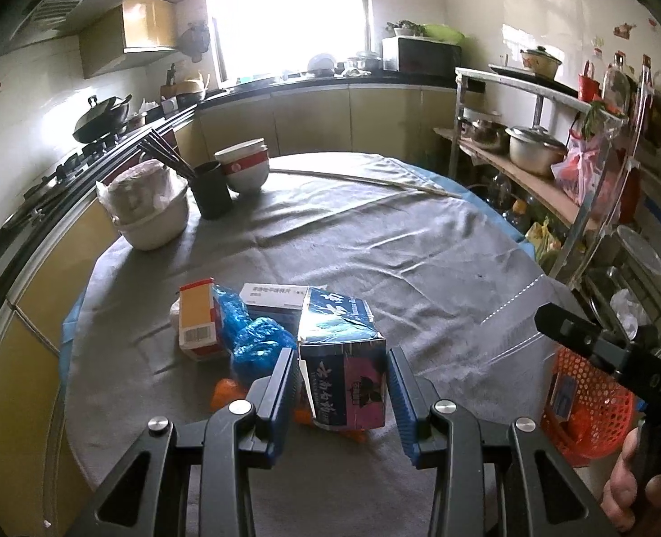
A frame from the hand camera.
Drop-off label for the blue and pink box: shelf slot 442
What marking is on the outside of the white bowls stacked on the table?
There is a red band around the outside.
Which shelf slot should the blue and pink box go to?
It should go to shelf slot 442.
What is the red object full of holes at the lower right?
It is a plastic basket.
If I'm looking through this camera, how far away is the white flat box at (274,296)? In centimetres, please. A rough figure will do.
Approximately 34 cm
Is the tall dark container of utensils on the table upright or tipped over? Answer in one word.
Upright
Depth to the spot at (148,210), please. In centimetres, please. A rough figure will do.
Approximately 41 cm
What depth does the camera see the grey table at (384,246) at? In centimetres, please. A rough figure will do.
Approximately 42 cm
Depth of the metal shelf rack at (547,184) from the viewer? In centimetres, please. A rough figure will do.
Approximately 63 cm
